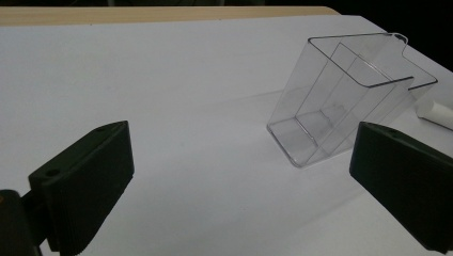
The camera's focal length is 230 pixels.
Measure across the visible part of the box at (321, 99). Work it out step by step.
True span ≈ 16.1 cm
Endpoints: (271, 134), (406, 41)
Span in pixels = √((406 - 271)² + (134 - 41)²) = 164 px
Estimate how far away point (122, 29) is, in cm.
31.7
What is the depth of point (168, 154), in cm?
20.5
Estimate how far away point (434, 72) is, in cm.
43.6
